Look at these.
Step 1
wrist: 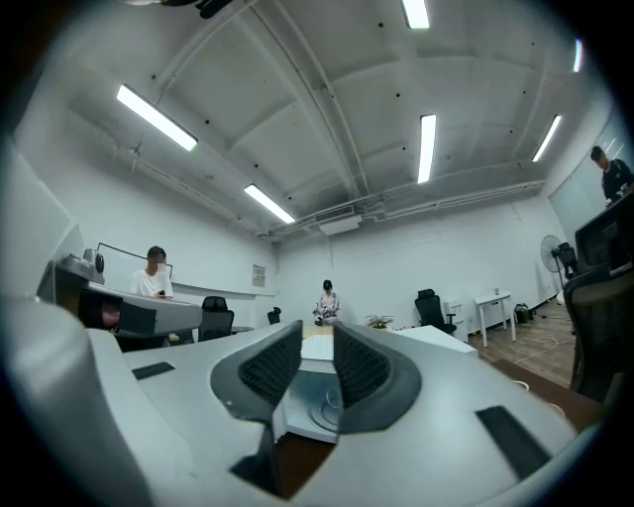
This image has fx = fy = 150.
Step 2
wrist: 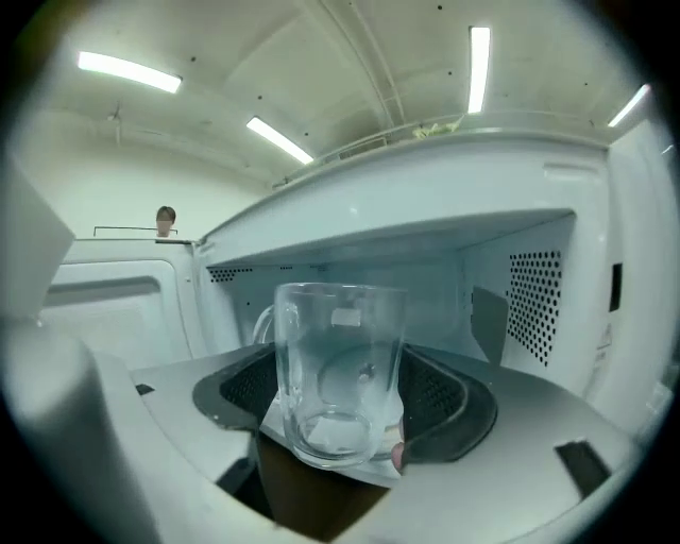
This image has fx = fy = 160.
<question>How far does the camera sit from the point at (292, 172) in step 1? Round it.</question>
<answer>The z-distance from the camera to the point at (292, 172) in step 1 is 2.7 m.</answer>
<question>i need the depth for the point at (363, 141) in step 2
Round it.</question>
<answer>The distance from the camera to the point at (363, 141) in step 2 is 2.2 m.</answer>
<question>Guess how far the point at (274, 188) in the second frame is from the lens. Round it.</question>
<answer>From where the picture was taken, the point at (274, 188) in the second frame is about 3.6 m away.</answer>
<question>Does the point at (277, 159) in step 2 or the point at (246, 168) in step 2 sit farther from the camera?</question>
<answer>As for the point at (277, 159) in step 2 and the point at (246, 168) in step 2, the farther away is the point at (277, 159) in step 2.</answer>
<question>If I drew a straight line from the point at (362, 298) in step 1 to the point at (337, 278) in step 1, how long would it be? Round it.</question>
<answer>The 3D distance between the point at (362, 298) in step 1 and the point at (337, 278) in step 1 comes to 0.8 m.</answer>
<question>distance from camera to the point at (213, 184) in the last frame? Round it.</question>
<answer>The point at (213, 184) in the last frame is at a depth of 2.3 m.</answer>
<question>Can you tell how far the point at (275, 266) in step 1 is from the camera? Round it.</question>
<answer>The distance from the camera to the point at (275, 266) in step 1 is 4.6 m.</answer>
